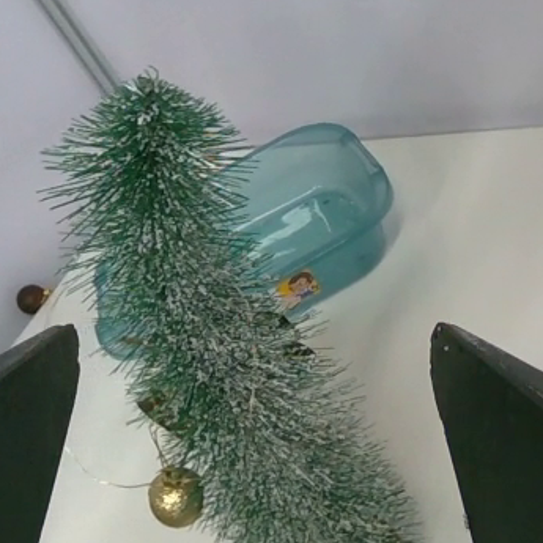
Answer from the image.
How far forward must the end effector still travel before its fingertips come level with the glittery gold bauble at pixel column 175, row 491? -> About 5.3 centimeters.
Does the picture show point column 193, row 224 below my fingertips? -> Nope.
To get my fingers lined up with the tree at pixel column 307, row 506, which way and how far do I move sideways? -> Right: 2.9 centimeters.
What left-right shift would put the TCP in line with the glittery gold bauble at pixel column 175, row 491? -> Left: 5.0 centimeters.
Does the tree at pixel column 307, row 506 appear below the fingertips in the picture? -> Yep.
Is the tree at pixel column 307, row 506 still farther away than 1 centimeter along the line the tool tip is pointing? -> Yep.
